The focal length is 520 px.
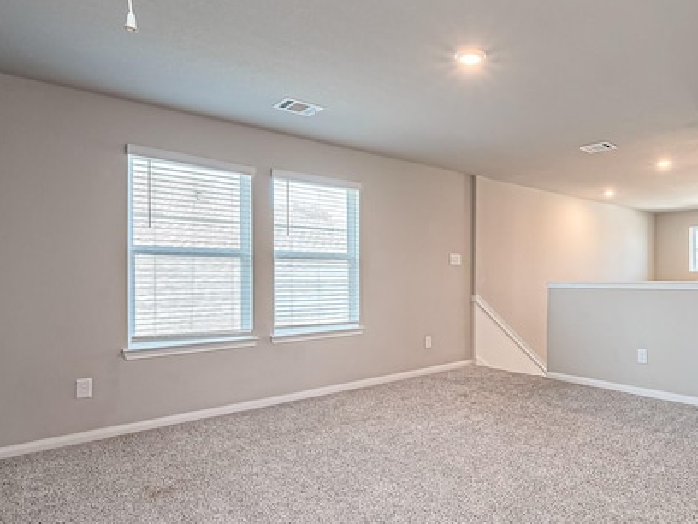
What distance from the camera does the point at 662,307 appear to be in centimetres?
422

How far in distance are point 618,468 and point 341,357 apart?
8.56 ft

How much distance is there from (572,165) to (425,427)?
3.46m

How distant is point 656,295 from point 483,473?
2.66 metres

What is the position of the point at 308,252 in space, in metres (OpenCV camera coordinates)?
(-0.33, -0.08, 4.64)

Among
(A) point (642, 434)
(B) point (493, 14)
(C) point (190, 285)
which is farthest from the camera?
(C) point (190, 285)

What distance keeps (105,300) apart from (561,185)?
5523mm

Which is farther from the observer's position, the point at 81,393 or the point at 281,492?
the point at 81,393

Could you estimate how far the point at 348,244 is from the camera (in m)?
4.92

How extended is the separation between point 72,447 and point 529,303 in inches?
209

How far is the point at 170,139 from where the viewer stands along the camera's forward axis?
3.98 metres

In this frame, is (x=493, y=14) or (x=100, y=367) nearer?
(x=493, y=14)

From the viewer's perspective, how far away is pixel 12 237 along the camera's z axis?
343cm

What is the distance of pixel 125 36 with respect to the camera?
9.28ft

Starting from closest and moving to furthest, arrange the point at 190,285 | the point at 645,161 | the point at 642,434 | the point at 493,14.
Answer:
the point at 493,14 < the point at 642,434 < the point at 190,285 < the point at 645,161

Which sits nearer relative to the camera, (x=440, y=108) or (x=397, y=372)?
(x=440, y=108)

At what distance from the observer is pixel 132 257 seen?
3838mm

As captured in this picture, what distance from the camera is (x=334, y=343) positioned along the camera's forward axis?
474 centimetres

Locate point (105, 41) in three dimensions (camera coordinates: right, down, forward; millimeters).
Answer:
(-1244, -1144, 2886)

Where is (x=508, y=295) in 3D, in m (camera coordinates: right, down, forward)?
(2.08, 0.43, 6.46)

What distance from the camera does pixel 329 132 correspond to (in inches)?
173

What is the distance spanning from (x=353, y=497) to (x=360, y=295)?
2540 millimetres

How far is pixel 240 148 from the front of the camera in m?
4.28
